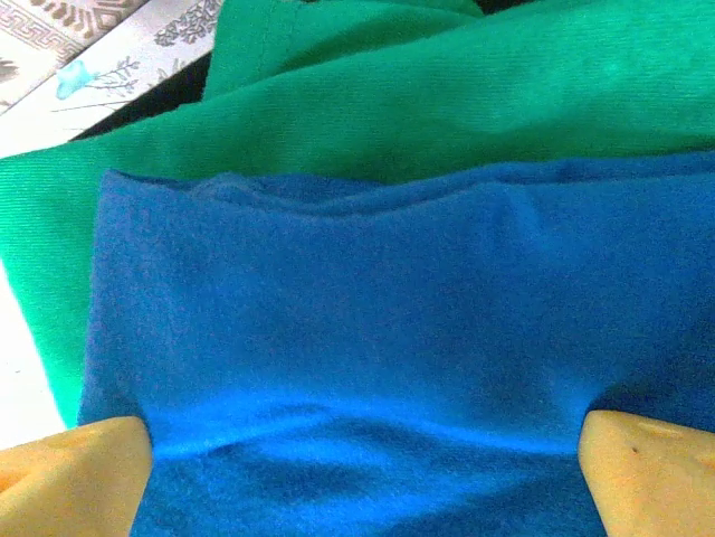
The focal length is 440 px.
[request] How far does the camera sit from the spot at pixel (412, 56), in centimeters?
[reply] Maybe 9.6 centimeters.
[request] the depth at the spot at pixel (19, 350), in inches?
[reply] Its depth is about 8.3 inches.
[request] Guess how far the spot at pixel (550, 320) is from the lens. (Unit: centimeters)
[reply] Its depth is about 9.2 centimeters.
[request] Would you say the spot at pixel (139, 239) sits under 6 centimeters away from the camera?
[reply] no
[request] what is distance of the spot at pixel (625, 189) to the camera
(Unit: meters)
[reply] 0.092 meters, roughly.
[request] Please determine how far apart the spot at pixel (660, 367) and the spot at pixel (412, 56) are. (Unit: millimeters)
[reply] It's about 85 millimeters.
